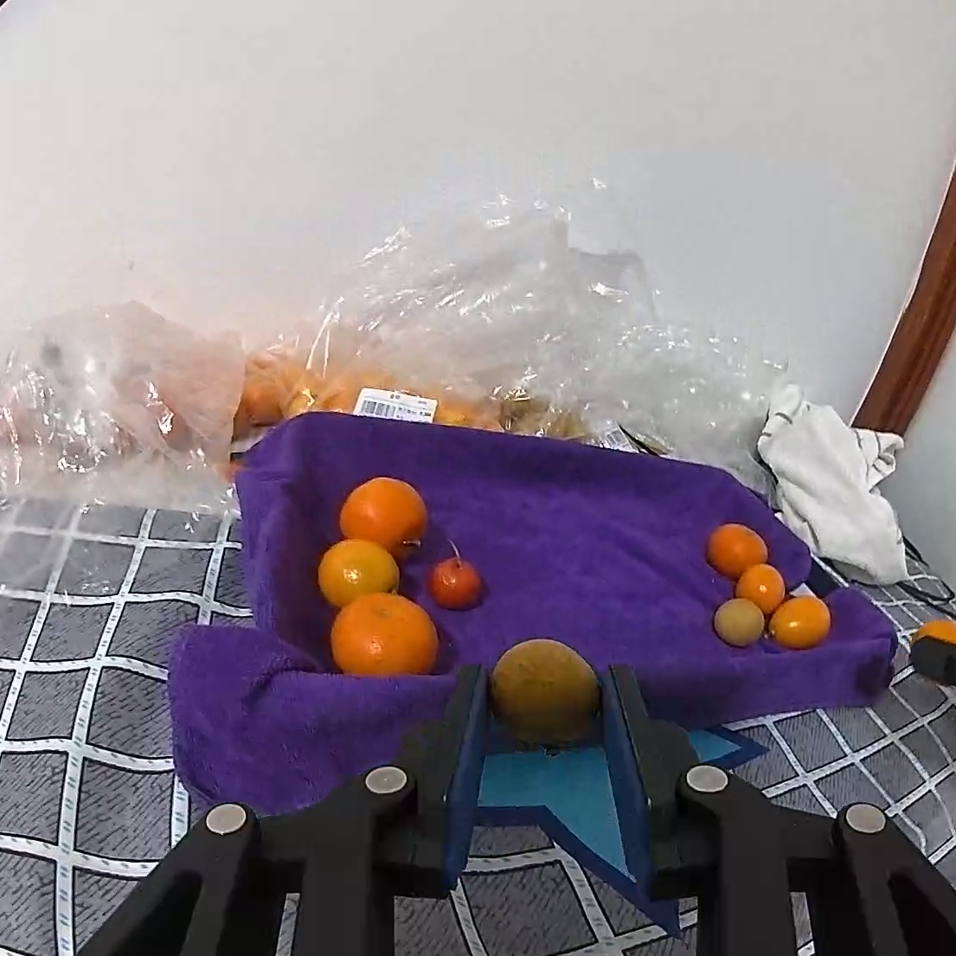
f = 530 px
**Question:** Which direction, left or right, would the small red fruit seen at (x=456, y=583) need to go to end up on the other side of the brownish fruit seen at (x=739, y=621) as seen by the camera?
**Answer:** right

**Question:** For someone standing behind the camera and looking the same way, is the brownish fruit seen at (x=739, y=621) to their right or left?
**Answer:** right

